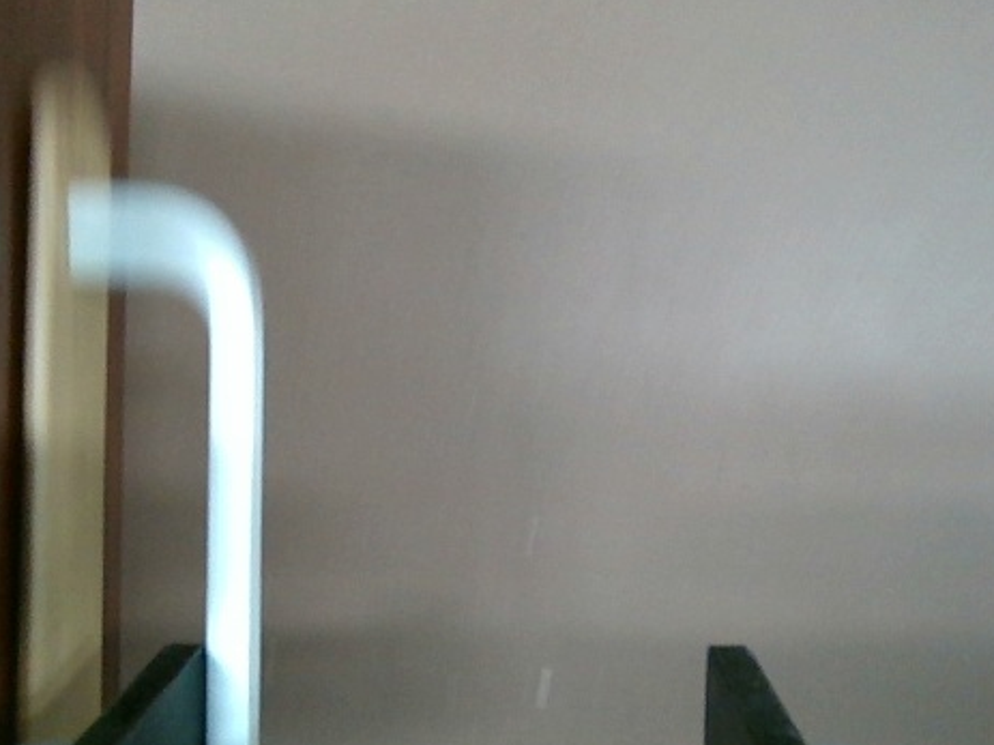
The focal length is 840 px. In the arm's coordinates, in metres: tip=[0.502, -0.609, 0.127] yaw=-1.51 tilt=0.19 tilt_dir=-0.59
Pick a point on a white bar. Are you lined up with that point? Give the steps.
White bar: at (136, 235)
Spot straight below the gripper: (444, 574)
Gap right in the image ≈ -0.056 m
Gap up in the image ≈ 0.087 m
Image right, in the arm's axes = (cos(yaw), sin(yaw)) = (cos(-1.51), sin(-1.51)) = (0.061, -0.998)
Image up, in the arm's axes = (-sin(yaw), cos(yaw)) = (0.998, 0.061)
Move = gap right · image right + gap up · image up = -0.056 · (0.061, -0.998) + 0.087 · (0.998, 0.061) = (0.083, 0.061) m
New position = tip + move = (0.502, -0.609) + (0.083, 0.061) = (0.585, -0.548) m
Distance to move = √(0.083² + 0.061²) = 0.103 m
Lined up (within 0.02 m)? 0.103 ≥ 0.02, so no
